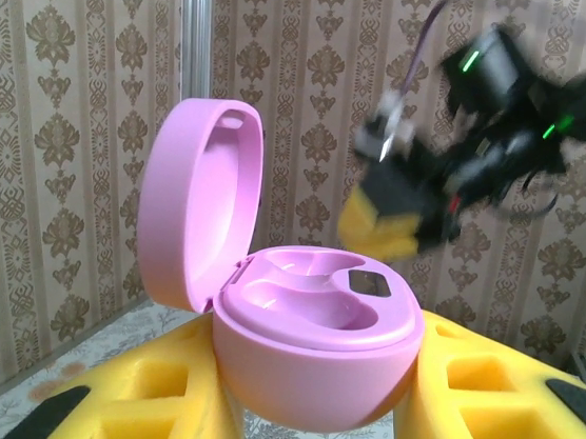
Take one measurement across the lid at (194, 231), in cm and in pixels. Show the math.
Real size: about 3.6 cm
Opposite edges: (182, 307), (215, 100)
Size in pixels = sqrt((215 - 182)^2 + (307 - 100)^2) = 210 px
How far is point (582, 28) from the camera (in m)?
0.58
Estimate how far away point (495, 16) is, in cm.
61.5
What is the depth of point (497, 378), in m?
0.07
